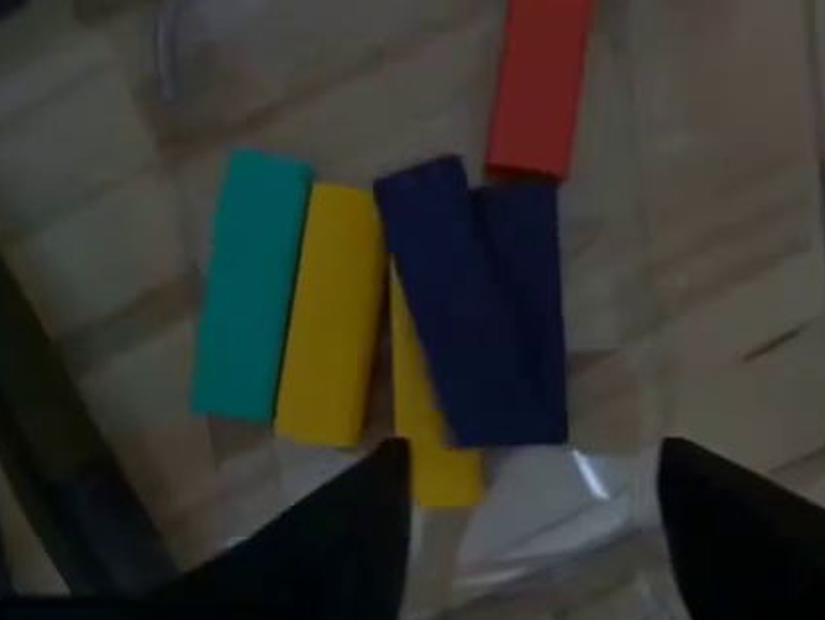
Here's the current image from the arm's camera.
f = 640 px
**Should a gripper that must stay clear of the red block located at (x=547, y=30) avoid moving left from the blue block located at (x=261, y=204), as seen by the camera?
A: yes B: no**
B

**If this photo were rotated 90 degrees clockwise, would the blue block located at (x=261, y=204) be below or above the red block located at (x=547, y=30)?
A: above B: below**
A

